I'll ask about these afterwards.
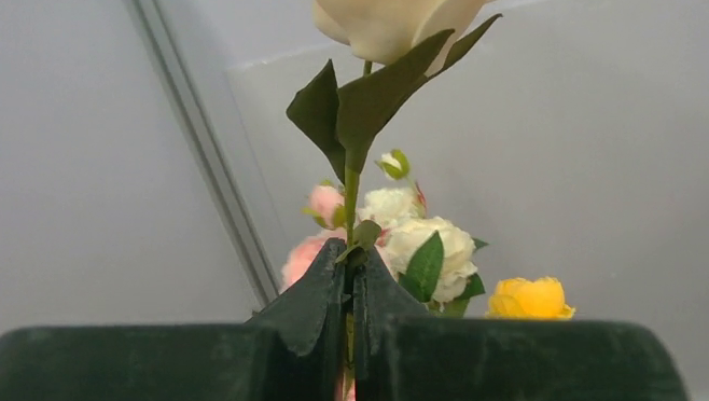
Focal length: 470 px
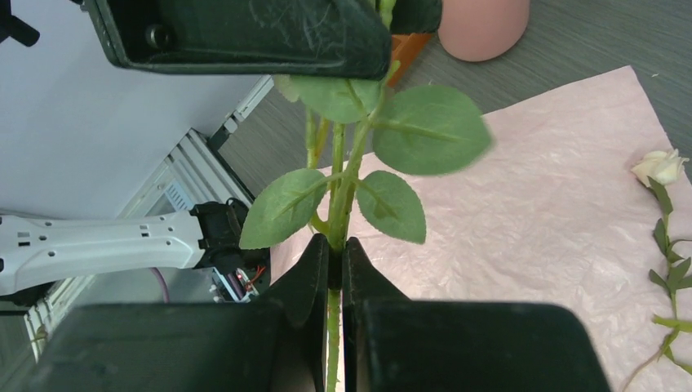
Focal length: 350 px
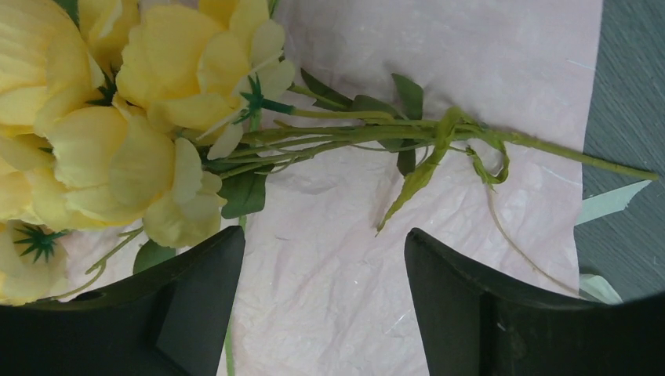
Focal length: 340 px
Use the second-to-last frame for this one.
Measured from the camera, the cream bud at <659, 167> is 37.1cm away.
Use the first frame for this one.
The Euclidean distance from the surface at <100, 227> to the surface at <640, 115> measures 58.6cm.
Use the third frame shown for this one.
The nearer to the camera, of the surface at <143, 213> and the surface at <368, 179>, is the surface at <143, 213>.
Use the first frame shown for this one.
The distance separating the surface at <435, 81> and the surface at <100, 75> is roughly 37.4cm.
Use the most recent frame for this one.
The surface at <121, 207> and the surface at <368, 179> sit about 14.5cm from each other.
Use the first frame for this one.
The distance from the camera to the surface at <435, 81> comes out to 53.4cm.
